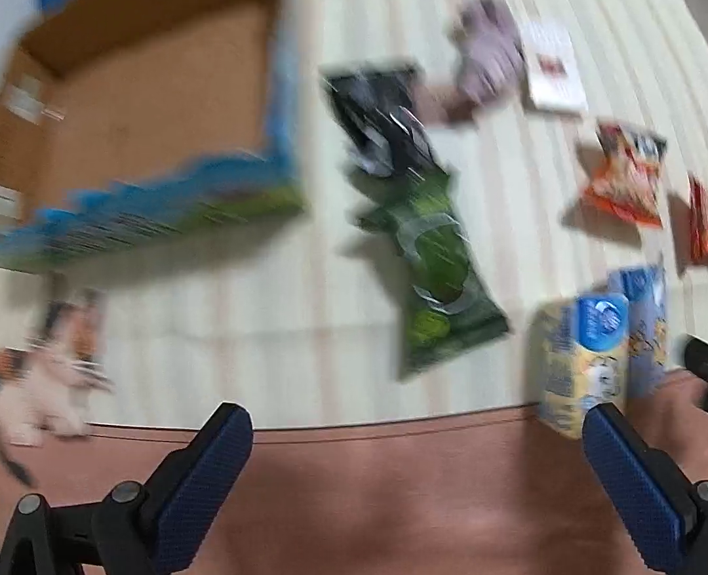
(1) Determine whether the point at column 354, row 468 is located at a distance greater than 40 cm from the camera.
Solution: nope
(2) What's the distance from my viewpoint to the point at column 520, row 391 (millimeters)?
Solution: 276
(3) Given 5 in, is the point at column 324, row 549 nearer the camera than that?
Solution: nope
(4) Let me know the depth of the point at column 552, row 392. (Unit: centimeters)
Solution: 24.0
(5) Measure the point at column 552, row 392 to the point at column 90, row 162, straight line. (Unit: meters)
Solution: 0.459
